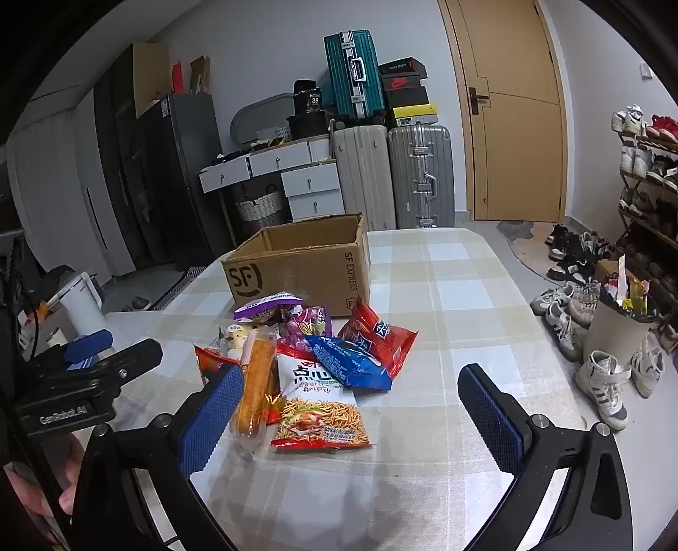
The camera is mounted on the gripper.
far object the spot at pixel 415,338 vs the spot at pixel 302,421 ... The spot at pixel 415,338
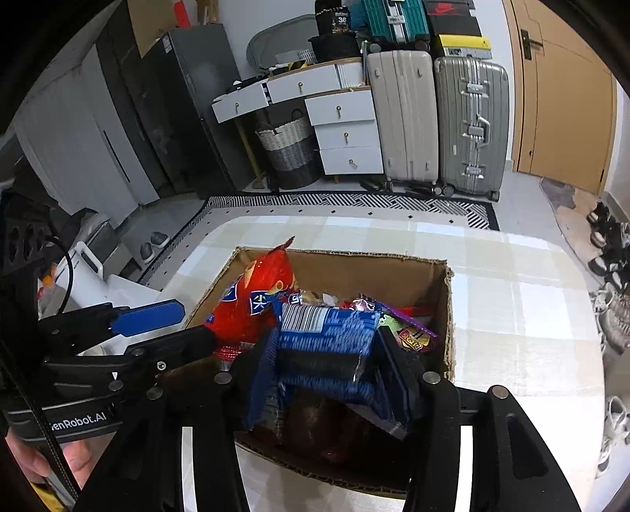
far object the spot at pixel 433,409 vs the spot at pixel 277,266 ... The spot at pixel 277,266
